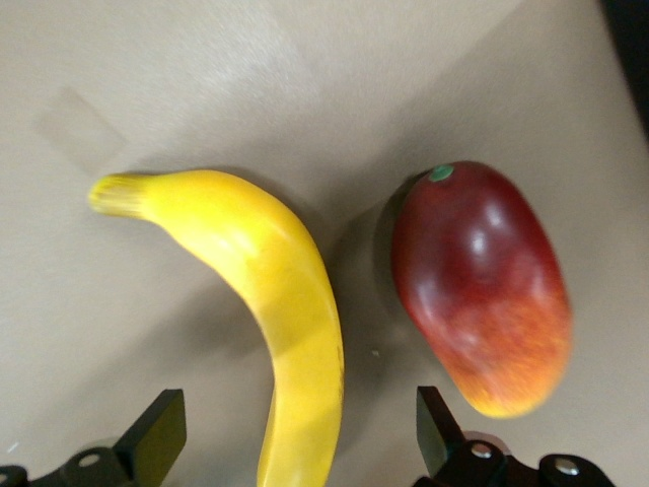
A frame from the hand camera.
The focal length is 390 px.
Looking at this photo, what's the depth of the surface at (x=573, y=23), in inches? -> 6.7 inches
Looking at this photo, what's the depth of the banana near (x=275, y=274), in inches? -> 6.2 inches
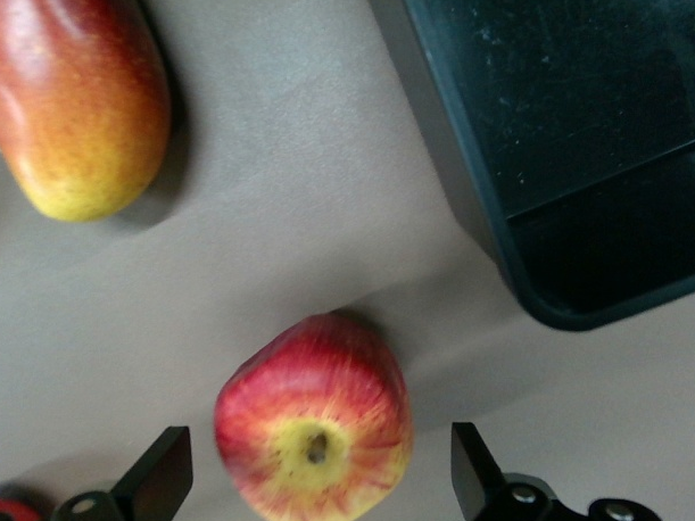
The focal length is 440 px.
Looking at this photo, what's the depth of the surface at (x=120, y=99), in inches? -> 5.7 inches
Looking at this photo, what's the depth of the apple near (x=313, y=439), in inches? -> 5.5 inches
